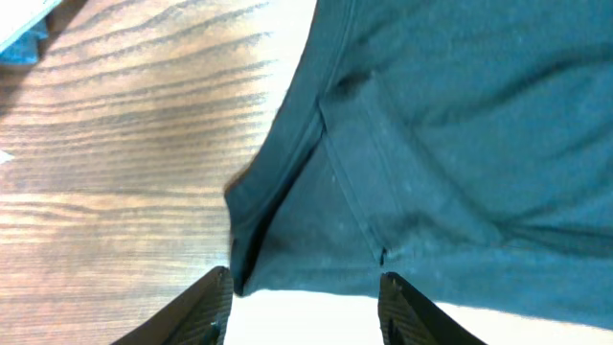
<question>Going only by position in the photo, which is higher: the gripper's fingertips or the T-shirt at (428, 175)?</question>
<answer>The T-shirt at (428, 175) is higher in the photo.</answer>
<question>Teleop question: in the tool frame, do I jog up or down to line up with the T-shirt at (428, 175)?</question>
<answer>It's down.</answer>
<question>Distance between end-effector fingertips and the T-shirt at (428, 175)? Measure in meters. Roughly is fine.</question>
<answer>Something like 0.14 meters.</answer>
